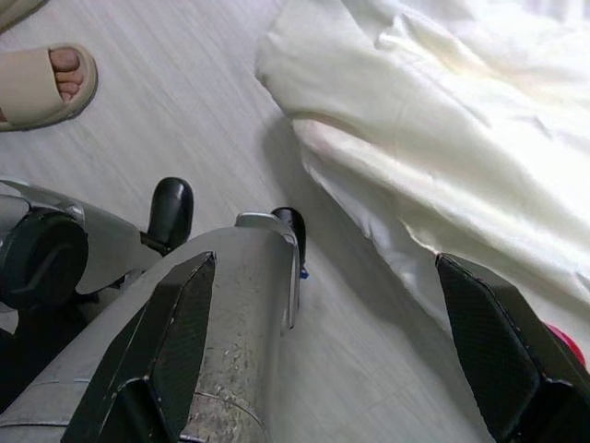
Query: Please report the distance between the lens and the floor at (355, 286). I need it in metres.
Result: 0.635
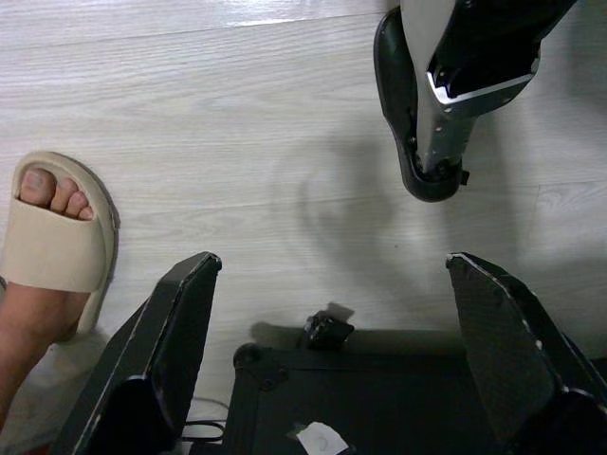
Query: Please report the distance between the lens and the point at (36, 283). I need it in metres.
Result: 0.432
